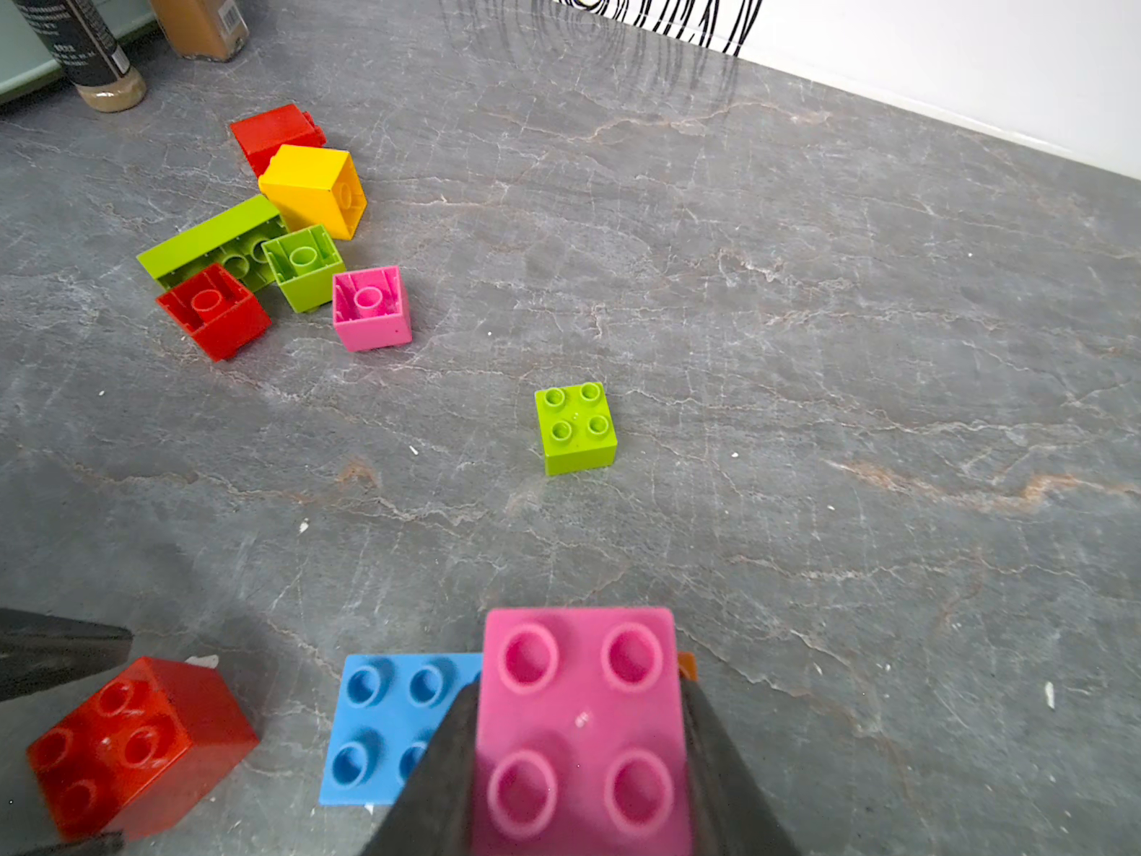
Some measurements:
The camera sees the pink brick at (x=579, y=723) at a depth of 0.07 metres.
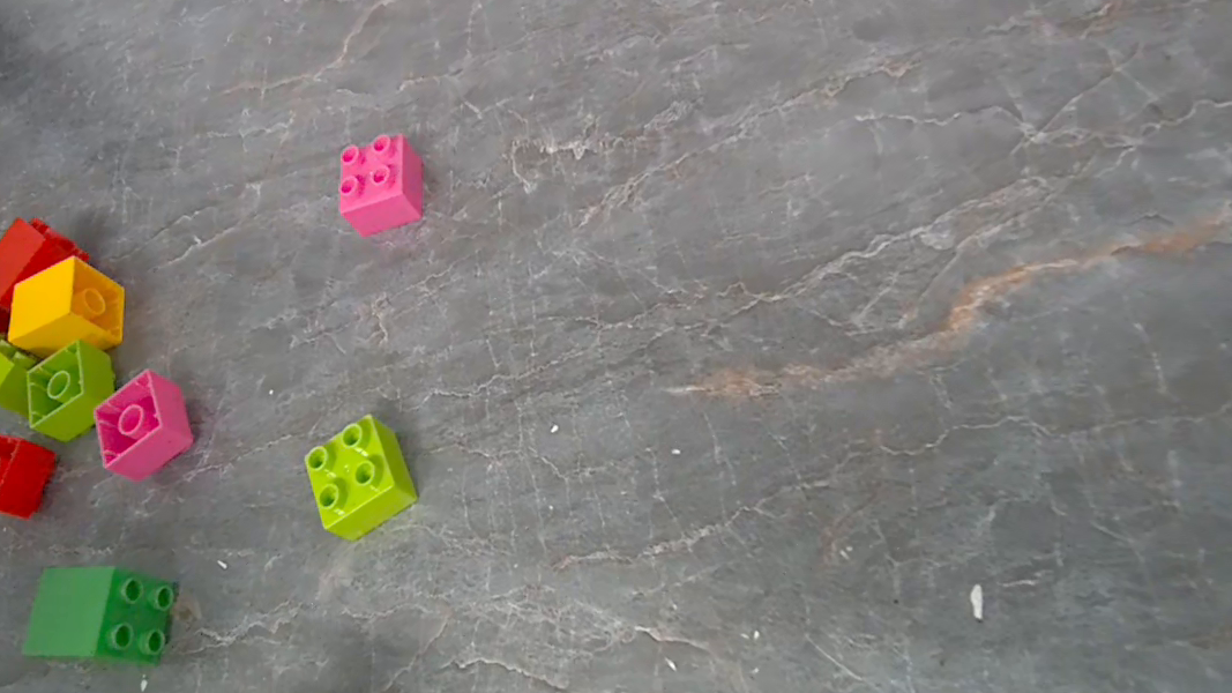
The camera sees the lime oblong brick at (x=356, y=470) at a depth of 0.29 metres.
